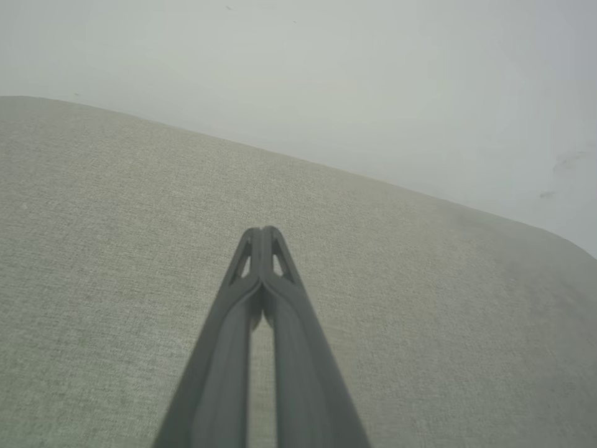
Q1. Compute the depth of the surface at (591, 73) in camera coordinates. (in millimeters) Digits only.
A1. 620

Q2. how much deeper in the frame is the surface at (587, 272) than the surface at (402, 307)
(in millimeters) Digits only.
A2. 214

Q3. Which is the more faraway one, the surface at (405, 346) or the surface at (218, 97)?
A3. surface at (218, 97)

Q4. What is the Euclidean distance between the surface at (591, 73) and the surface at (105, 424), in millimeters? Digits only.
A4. 934

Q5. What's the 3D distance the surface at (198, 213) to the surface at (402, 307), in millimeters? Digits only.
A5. 211

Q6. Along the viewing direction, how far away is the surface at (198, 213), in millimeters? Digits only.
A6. 293

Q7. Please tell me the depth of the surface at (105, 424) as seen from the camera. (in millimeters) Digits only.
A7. 152

